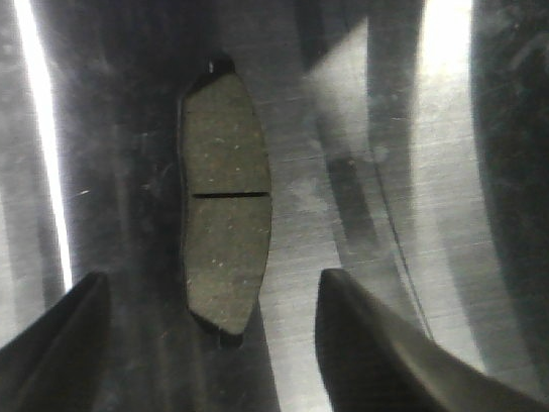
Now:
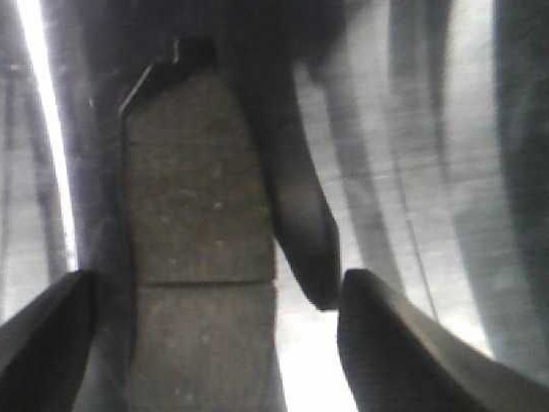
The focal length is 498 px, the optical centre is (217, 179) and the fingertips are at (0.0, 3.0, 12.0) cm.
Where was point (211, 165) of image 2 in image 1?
[232, 124]
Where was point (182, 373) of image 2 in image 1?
[216, 249]
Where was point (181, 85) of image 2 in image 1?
[215, 80]
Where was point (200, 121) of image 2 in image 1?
[225, 100]
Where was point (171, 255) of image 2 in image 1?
[209, 177]
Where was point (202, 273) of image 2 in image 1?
[228, 187]
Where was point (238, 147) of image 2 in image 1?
[247, 114]
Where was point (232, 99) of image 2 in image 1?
[243, 87]
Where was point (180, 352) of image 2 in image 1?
[215, 236]
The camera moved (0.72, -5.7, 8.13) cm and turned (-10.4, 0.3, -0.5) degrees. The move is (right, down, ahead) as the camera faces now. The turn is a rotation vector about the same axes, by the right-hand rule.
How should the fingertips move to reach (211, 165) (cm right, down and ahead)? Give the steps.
Same point in image 1: (232, 124)
Lens distortion: small
Corrected for the turn = (232, 124) rotated by (10.4, -0.3, 0.5) degrees = (231, 30)
Shift in y = 30 - 165 = -135 px
Pixels from centre = 30 - 179 = -149 px
Depth = (focal length * move down - pixels from centre * move ahead) / shift = (498 * (-5.7) - (-149) * 8.13) / (-135) = (-2838.6 - (-1211.37)) / (-135) = -1627.23 / (-135) = 12.1 cm
Right of the camera = (x - centre x) * depth / focal length = (211 - 217) * 12.1 / 498 = -0.1 cm
Down from the camera = (y - centre y) * depth / focal length = (165 - 179) * 12.1 / 498 = -0.3 cm
Offset = (right, down, depth) - fingertips = (-0.1, -0.3, 12.1) - (0.0, 3.0, 12.0) = (-0.1, -3.3, 0.1) cm
Is that point where the fingertips would close? no
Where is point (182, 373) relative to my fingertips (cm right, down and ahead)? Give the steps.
Same point in image 1: (216, 249)
Lens distortion: small
Corrected for the turn = (216, 249) rotated by (10.4, -0.3, 0.5) degrees = (213, 158)
Shift in y = 158 - 373 = -215 px
Pixels from centre = 158 - 179 = -21 px
Depth = (focal length * move down - pixels from centre * move ahead) / shift = (498 * (-5.7) - (-21) * 8.13) / (-215) = (-2838.6 - (-170.73)) / (-215) = -2667.87 / (-215) = 12.4 cm
Right of the camera = (x - centre x) * depth / focal length = (182 - 217) * 12.4 / 498 = -0.9 cm
Down from the camera = (y - centre y) * depth / focal length = (373 - 179) * 12.4 / 498 = 4.8 cm
Offset = (right, down, depth) - fingertips = (-0.9, 4.8, 12.4) - (0.0, 3.0, 12.0) = (-0.9, 1.8, 0.4) cm
Is that point where the fingertips would close? no
